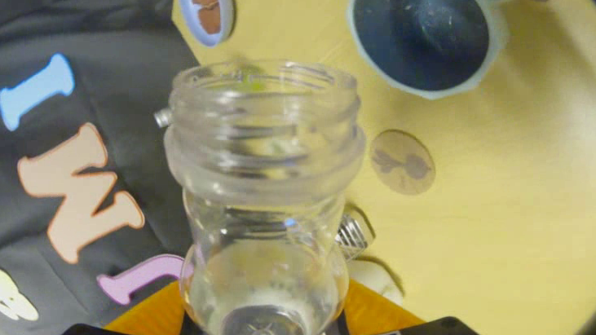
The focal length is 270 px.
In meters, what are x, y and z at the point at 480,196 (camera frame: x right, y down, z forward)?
(0.199, 0.035, 0.238)

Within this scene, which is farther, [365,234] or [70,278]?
[70,278]

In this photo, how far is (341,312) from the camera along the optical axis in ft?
0.329

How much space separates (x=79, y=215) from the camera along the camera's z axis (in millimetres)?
532

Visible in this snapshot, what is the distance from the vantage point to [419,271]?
383 mm

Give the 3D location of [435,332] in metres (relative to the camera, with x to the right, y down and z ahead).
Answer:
(0.053, 0.067, 0.069)

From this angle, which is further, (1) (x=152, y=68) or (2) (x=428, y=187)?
(1) (x=152, y=68)

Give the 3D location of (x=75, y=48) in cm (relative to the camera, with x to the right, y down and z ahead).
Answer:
(-66.9, -43.5, 52.6)

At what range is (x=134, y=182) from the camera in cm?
61.1

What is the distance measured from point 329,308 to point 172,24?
2.940 feet

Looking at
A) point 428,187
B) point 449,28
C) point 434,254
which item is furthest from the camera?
point 434,254

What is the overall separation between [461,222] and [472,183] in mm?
67

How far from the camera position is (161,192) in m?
0.639

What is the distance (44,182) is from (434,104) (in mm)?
880

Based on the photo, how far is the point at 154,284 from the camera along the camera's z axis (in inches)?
23.64

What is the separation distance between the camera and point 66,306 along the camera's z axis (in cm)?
46.5

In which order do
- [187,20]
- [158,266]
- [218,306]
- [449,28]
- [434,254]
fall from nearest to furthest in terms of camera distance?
[218,306], [449,28], [434,254], [187,20], [158,266]

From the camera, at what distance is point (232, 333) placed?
84mm

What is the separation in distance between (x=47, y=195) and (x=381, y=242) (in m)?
0.836

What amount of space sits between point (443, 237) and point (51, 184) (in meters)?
0.893

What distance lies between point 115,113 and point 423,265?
2.679 ft

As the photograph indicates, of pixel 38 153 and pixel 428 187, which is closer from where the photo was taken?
pixel 428 187

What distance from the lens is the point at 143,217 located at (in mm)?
613
